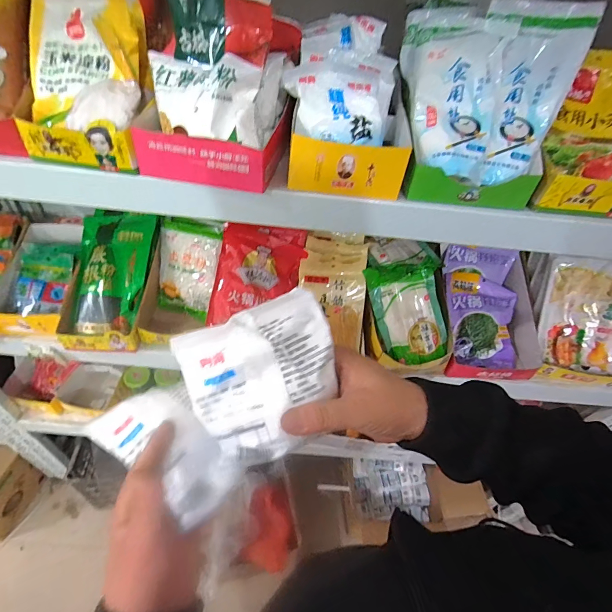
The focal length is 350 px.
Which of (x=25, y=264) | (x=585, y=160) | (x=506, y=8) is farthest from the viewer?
(x=25, y=264)

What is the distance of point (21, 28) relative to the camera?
419 mm

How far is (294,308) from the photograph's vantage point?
0.284m

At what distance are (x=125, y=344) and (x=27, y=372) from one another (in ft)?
2.013

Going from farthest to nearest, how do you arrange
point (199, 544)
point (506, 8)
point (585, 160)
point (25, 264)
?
1. point (199, 544)
2. point (25, 264)
3. point (585, 160)
4. point (506, 8)

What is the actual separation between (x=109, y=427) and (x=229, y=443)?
12.8 centimetres

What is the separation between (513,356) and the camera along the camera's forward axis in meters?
0.811

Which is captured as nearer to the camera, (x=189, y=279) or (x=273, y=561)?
(x=189, y=279)

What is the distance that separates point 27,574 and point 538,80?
6.270ft

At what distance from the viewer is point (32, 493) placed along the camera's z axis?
4.335 feet

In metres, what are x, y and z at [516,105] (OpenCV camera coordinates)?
(0.255, -0.243, 0.422)

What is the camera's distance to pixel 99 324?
69.4 cm

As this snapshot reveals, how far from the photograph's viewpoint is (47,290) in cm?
73.1

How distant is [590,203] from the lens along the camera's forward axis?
44.7cm

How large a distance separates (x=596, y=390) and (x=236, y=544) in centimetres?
106.8

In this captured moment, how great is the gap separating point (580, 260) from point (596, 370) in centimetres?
25.4

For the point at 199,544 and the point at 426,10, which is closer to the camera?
the point at 426,10

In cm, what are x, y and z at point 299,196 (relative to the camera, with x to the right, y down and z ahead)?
(-0.8, -13.9, 44.0)

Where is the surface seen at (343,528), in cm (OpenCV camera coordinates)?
(14.0, 84.3, 134.7)

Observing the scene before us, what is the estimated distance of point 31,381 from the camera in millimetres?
1046

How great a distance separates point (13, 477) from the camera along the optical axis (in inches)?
48.78

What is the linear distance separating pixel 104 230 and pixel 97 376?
531 mm

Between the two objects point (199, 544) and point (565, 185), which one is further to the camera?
point (199, 544)
